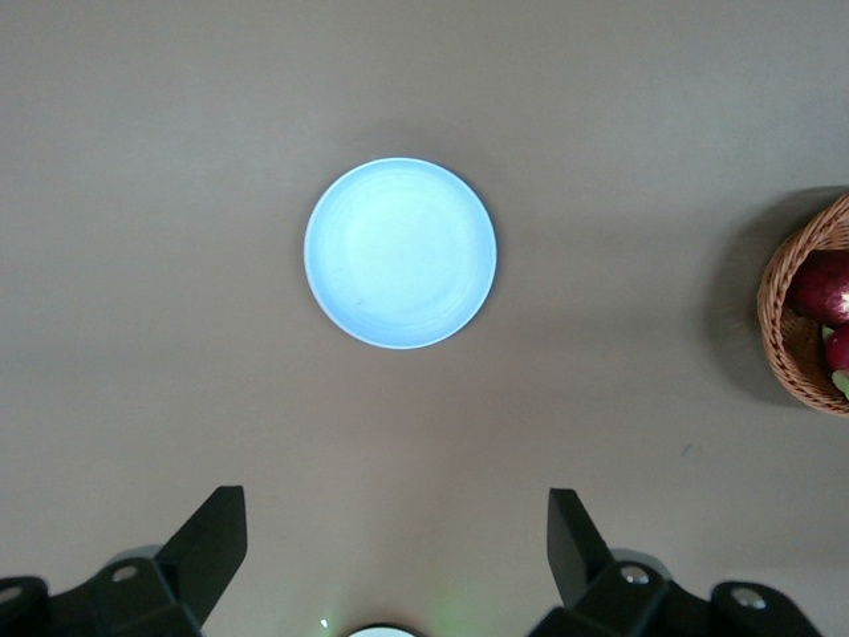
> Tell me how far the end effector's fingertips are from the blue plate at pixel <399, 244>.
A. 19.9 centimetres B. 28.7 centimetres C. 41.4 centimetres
C. 41.4 centimetres
